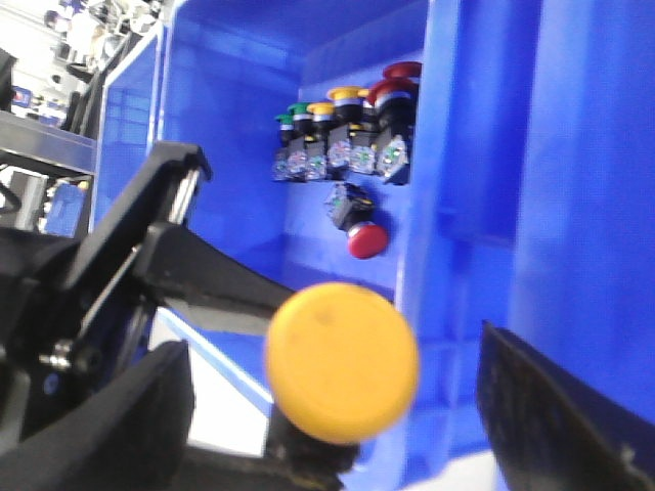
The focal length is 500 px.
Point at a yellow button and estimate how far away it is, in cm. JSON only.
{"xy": [342, 353], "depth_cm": 12.0}
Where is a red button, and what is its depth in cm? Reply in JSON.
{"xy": [369, 240], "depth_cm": 44.5}
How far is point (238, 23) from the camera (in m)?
0.531
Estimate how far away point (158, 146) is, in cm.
19.1
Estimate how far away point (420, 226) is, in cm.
19.2
